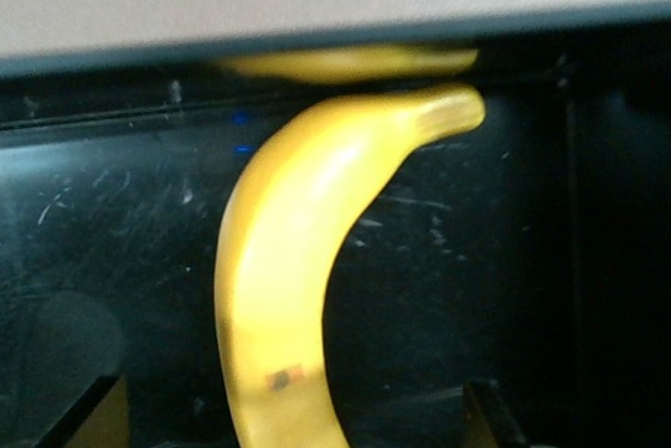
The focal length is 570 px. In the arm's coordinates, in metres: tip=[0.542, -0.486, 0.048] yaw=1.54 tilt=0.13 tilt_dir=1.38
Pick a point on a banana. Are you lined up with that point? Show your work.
Banana: at (301, 193)
Where the gripper would land: (293, 397)
Offset right in the picture ≈ 0.004 m
Offset up in the picture ≈ 0.062 m
Picture right, in the arm's axes = (cos(yaw), sin(yaw)) = (cos(1.54), sin(1.54)) = (0.031, 1.000)
Picture up, in the arm's axes = (-sin(yaw), cos(yaw)) = (-1.000, 0.031)
Move = offset right × picture right + offset up × picture up = 0.004 × (0.031, 1.000) + 0.062 × (-1.000, 0.031) = (-0.062, 0.006) m
New position = tip + move = (0.542, -0.486) + (-0.062, 0.006) = (0.480, -0.480) m
Length of the move = √((-0.062)² + 0.006²) = 0.062 m
Lined up (within 0.02 m)? 0.062 ≥ 0.02, so no
